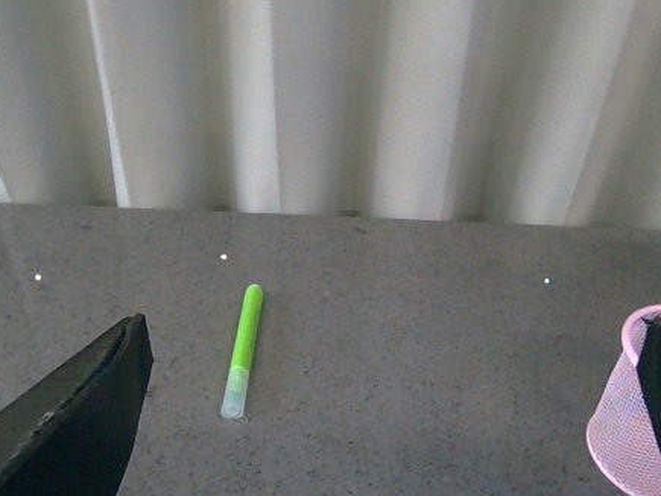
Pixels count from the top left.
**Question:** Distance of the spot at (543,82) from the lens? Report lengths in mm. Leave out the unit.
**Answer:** 600

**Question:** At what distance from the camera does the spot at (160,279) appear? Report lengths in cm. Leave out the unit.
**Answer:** 55.8

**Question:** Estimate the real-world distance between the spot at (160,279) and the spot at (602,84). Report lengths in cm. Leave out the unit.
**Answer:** 45.3

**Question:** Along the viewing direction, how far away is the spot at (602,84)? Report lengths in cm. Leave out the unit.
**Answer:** 56.4

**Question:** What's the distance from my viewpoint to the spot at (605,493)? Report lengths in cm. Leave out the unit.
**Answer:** 40.3

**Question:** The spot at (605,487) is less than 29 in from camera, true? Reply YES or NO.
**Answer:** YES

